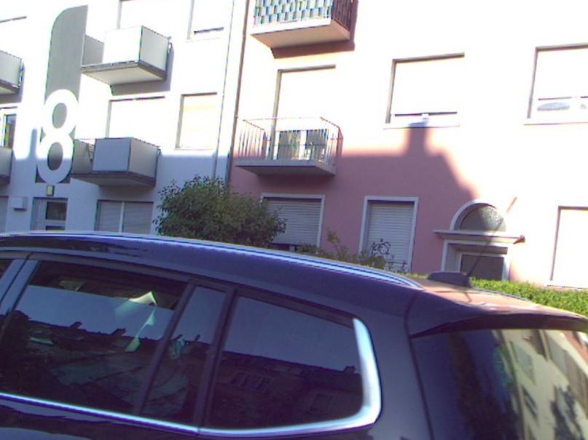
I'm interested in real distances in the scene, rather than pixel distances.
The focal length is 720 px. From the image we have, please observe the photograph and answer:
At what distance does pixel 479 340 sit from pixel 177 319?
84 cm

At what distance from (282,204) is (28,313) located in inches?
589

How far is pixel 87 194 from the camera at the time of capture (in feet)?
70.1

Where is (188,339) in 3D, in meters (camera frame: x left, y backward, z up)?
(0.29, -1.98, -0.32)

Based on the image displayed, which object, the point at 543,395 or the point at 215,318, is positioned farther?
the point at 215,318

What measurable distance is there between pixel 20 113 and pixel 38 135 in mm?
1271

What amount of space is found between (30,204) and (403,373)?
22840 mm

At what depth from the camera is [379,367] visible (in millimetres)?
1557

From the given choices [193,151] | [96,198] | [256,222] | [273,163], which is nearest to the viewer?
[256,222]

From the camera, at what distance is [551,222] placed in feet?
44.3

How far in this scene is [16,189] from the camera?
2337 cm

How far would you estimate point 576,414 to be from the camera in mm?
1726

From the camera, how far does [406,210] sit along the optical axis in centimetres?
1549

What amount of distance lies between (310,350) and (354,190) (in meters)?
14.4

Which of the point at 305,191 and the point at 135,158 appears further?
the point at 135,158

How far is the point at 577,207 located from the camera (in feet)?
43.4

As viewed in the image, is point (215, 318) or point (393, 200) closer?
point (215, 318)

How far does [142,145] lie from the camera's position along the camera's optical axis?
19.4 meters

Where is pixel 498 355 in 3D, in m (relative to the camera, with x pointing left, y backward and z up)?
(-0.48, -1.63, -0.30)

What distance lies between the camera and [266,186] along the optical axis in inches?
694

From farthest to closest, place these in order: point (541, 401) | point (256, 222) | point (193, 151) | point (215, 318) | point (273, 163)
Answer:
point (193, 151) > point (273, 163) > point (256, 222) > point (215, 318) > point (541, 401)

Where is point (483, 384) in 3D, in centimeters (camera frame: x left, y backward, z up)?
(-41, -151, -34)

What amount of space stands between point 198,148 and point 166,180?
124 cm
